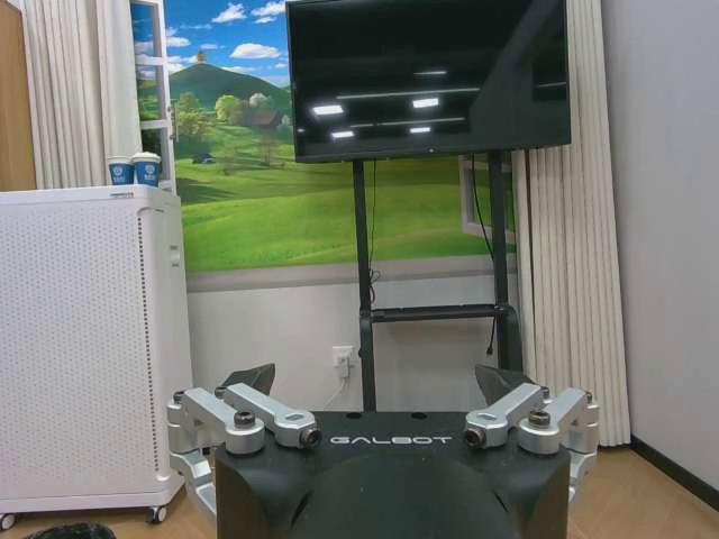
Q1. From the camera's point of view, is pixel column 469, row 174 more than 400 cm away?
A1. Nope.

Q2. dist pixel column 636, row 399 to pixel column 510, row 166? Reply in plain English.
A2. A string stretched from pixel column 636, row 399 to pixel column 510, row 166 would measure 98 cm.

Q3. What's the 3D distance pixel column 469, row 174 to pixel column 622, row 378? Reply in plain English.
A3. In the real scene, pixel column 469, row 174 and pixel column 622, row 378 are separated by 97 cm, point to point.

